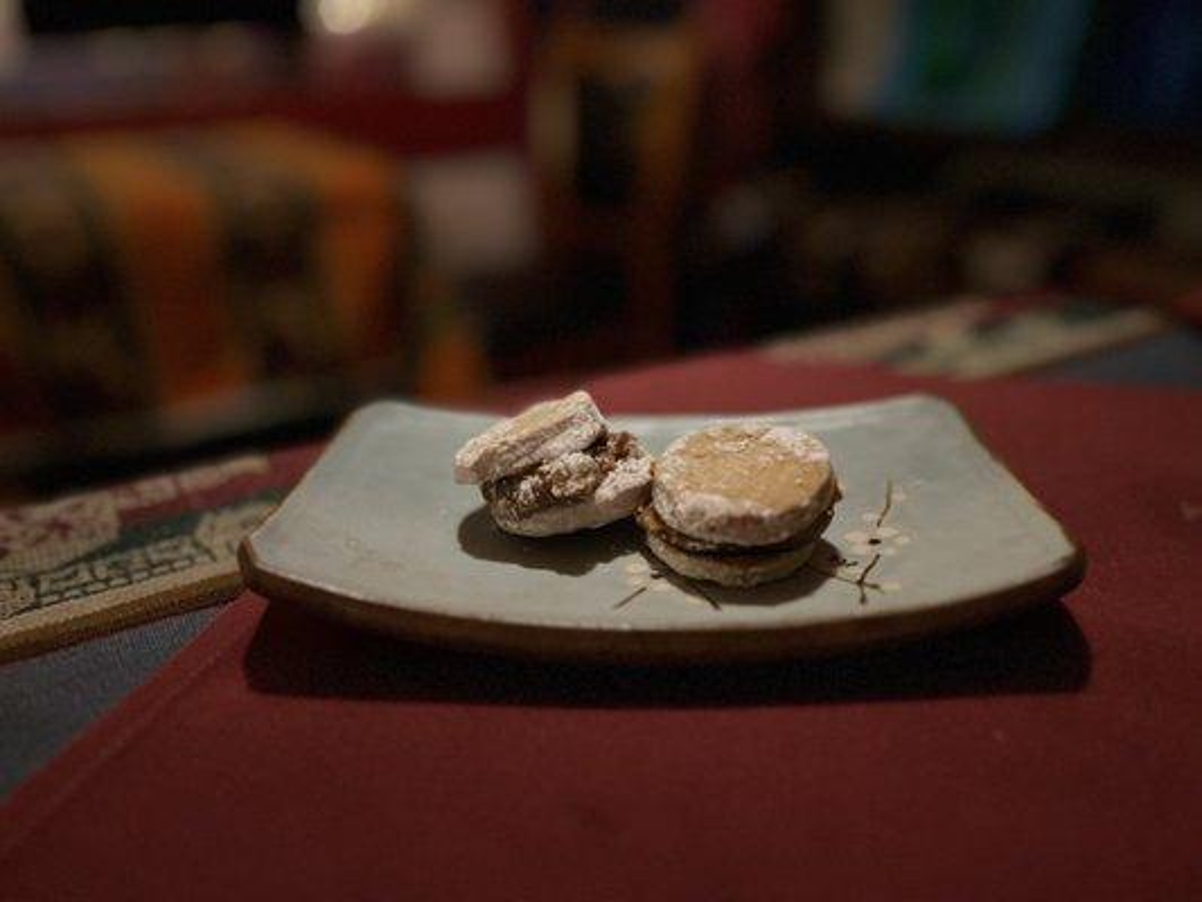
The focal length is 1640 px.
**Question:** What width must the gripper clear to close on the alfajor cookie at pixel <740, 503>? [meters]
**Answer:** Just about 0.047m.

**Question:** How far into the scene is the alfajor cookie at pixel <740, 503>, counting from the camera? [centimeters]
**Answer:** Roughly 38.5cm.

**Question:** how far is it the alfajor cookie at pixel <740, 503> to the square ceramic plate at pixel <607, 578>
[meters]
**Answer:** It's about 0.042m.

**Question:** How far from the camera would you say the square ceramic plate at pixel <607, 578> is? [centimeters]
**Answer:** Roughly 40.5cm.

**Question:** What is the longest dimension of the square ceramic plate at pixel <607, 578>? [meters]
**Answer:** I make the square ceramic plate at pixel <607, 578> about 0.207m.

